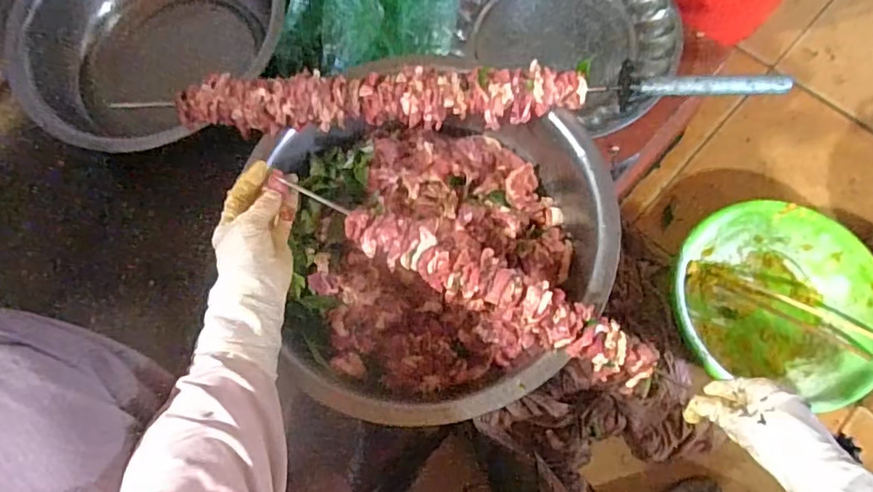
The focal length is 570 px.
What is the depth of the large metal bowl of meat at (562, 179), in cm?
64.9
